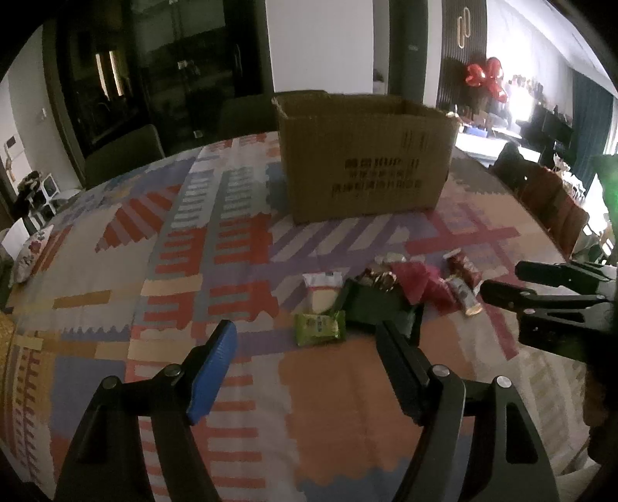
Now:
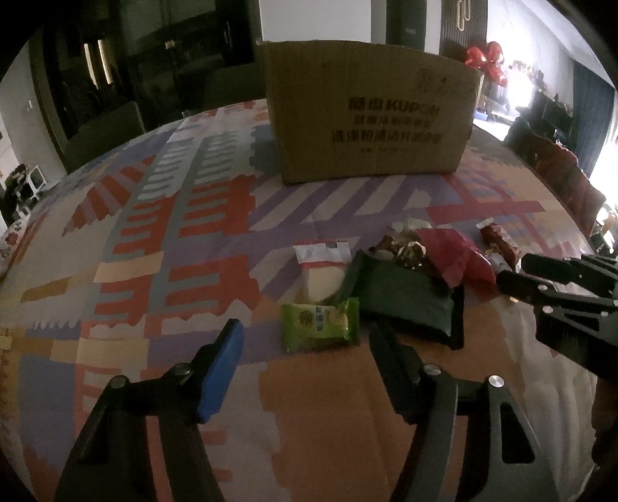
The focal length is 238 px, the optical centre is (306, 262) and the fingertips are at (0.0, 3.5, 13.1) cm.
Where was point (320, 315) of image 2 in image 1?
[320, 321]
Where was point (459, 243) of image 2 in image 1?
[421, 274]
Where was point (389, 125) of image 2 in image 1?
[377, 177]
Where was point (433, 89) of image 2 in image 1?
[413, 145]
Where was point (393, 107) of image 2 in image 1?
[380, 163]
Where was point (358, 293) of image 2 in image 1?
[345, 307]
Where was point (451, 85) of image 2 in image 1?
[429, 140]
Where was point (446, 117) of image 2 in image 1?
[425, 166]
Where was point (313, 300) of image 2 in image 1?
[315, 312]
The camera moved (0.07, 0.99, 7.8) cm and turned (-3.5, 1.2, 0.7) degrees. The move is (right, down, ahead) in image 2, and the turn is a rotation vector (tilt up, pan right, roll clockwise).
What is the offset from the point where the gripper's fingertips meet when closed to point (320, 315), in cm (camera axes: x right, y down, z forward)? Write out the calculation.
Match in image 1: (320, 321)
Lens distortion: small
With the camera's turn undone = (320, 321) rotated by (3.5, -1.2, -0.7) degrees = (315, 306)
Disparity in y = 306 - 315 = -9 px, too small to triangulate
Depth ≈ 13.8 cm
Right of the camera = (x - centre x) · depth / focal length = (320 - 306) · 13.8 / 238 = 0.8 cm
Down from the camera = (y - centre y) · depth / focal length = (315 - 262) · 13.8 / 238 = 3.1 cm
From the fingertips = (right, down, depth) - fingertips = (0.8, 3.1, 13.8) - (0.0, 3.5, 13.1) = (0.8, -0.4, 0.7) cm
Between the fingers? maybe
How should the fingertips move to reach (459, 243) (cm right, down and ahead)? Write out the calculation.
Match in image 1: (421, 274)
Lens distortion: too large to triangulate
Depth ≈ 15.1 cm
Right of the camera ≈ 11.5 cm
Down from the camera ≈ -1.4 cm
From the fingertips = (right, down, depth) - fingertips = (11.5, -1.4, 15.1) - (0.0, 3.5, 13.1) = (11.5, -4.9, 2.0) cm
Between the fingers? no
